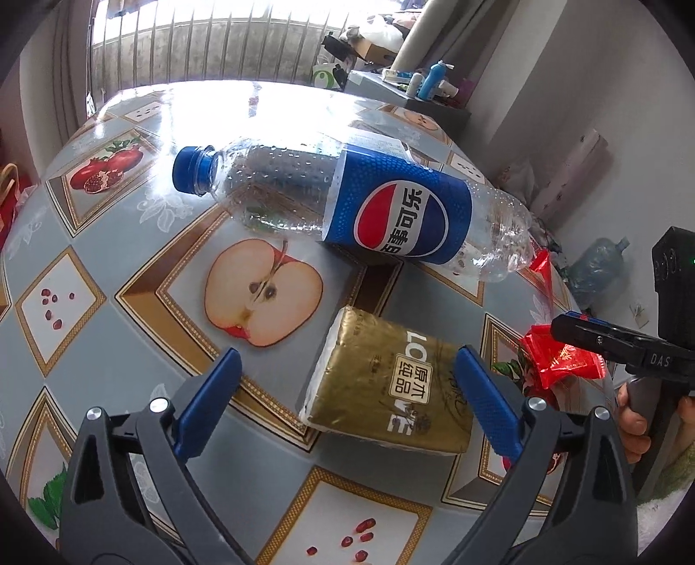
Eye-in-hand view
Judging by the image, how wide do you think the empty Pepsi bottle is (centimeters)?
Around 5.6 centimetres.
The gold tissue pack or the empty Pepsi bottle, which one's closer?
The gold tissue pack.
